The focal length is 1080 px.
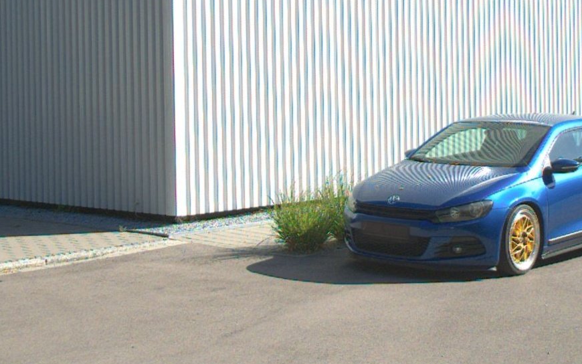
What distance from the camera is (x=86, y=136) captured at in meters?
14.3

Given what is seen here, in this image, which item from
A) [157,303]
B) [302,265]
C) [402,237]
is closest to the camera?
[157,303]

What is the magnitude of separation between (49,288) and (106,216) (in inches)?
193

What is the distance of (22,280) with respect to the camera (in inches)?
396

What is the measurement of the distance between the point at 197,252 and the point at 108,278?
64.2 inches

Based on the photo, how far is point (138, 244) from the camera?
12.0 metres

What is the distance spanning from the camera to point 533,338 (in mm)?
7258

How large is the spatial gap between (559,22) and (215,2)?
8.05 metres

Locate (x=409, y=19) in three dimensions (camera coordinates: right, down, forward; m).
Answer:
(1.78, -2.33, 16.05)

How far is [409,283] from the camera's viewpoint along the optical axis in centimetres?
928

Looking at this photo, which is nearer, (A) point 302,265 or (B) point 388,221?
(B) point 388,221

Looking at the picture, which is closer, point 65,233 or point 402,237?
point 402,237

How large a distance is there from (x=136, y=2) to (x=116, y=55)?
763 mm

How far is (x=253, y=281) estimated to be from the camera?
957 cm

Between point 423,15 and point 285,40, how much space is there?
2999 millimetres

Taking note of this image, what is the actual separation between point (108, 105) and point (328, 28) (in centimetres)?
316

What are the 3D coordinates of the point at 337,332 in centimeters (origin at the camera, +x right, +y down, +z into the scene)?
(31, 96, 734)

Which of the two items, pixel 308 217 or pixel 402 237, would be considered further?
pixel 308 217

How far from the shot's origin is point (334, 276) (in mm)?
9722

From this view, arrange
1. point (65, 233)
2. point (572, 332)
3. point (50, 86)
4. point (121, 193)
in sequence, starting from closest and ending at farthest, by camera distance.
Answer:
point (572, 332), point (65, 233), point (121, 193), point (50, 86)

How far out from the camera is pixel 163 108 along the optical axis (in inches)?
518

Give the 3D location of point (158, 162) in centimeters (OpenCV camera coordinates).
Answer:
(-162, -24, 1331)

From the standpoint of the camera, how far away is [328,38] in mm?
14788
